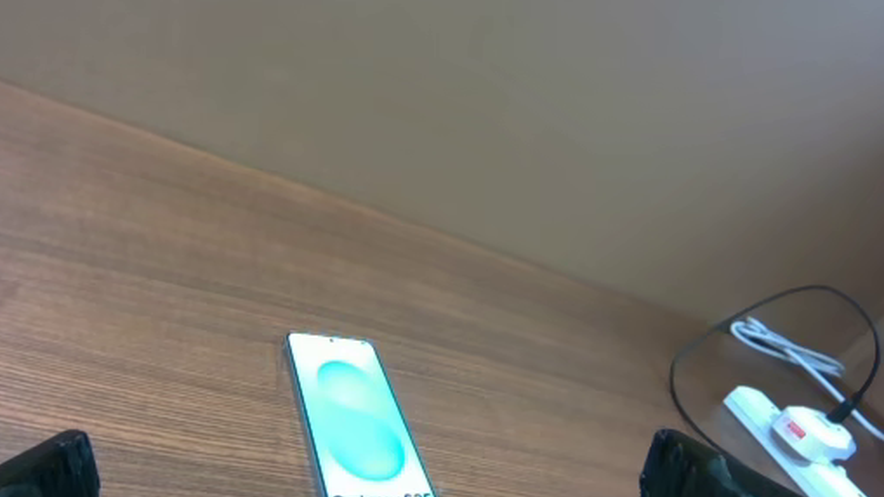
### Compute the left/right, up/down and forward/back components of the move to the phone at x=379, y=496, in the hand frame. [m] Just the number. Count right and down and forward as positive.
[0.003, 0.181, 0.151]

